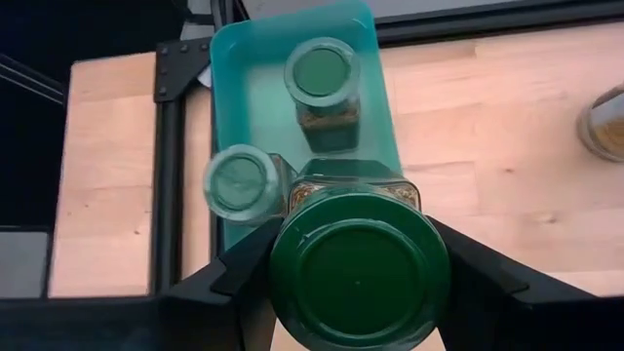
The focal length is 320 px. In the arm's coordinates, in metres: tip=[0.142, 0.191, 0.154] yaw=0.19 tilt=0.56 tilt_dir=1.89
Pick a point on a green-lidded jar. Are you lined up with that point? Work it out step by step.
Green-lidded jar: at (361, 267)
Where the gripper would land: (343, 233)
Offset right in the picture: about 0.004 m
Offset up in the picture: about -0.009 m
Picture right, in the arm's axes = (cos(yaw), sin(yaw)) = (cos(0.19), sin(0.19)) = (0.982, 0.189)
Picture up, in the arm's axes = (-sin(yaw), cos(yaw)) = (-0.189, 0.982)
Move = offset right * picture right + offset up * picture up = 0.004 * (0.982, 0.189) + (-0.009) * (-0.189, 0.982) = (0.006, -0.008) m
Target = tip + move = (0.142, 0.191) + (0.006, -0.008) = (0.148, 0.183) m
Distance to move = sqrt(0.006^2 + (-0.008)^2) = 0.010 m
Lined up (within 0.02 m)? 0.010 < 0.02, so yes
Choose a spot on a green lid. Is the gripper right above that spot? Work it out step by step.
Green lid: at (322, 68)
Where the gripper would land: (343, 233)
Offset right in the picture: about -0.009 m
Offset up in the picture: about 0.094 m
Picture right, in the arm's axes = (cos(yaw), sin(yaw)) = (cos(0.19), sin(0.19)) = (0.982, 0.189)
Picture up, in the arm's axes = (-sin(yaw), cos(yaw)) = (-0.189, 0.982)
Move = offset right * picture right + offset up * picture up = -0.009 * (0.982, 0.189) + 0.094 * (-0.189, 0.982) = (-0.027, 0.091) m
Target = tip + move = (0.142, 0.191) + (-0.027, 0.091) = (0.115, 0.282) m
Distance to move = sqrt((-0.027)^2 + 0.091^2) = 0.095 m
Lined up (within 0.02 m)? 0.095 >= 0.02, so no
